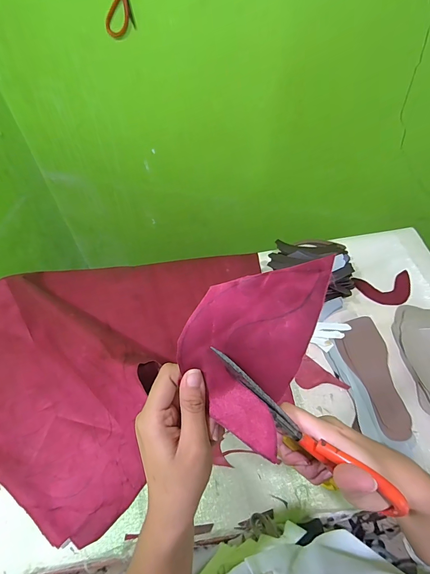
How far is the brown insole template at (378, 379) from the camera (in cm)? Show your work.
Edges: (349, 321), (408, 440)
Real size ≈ 26.9 cm
Size in the image = √((408 − 349)² + (440 − 321)²) = 133 px
Focal length ≈ 320 px
Distance = focal length × real size / size in the image = 320 × 26.9 / 133 = 64.7 cm
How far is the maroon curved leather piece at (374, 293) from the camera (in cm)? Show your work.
Edges: (354, 287), (410, 279)
Real size ≈ 13.7 cm
Size in the image = √((410 − 354)² + (287 − 279)²) = 57 px
Distance = focal length × real size / size in the image = 320 × 13.7 / 57 = 76.9 cm
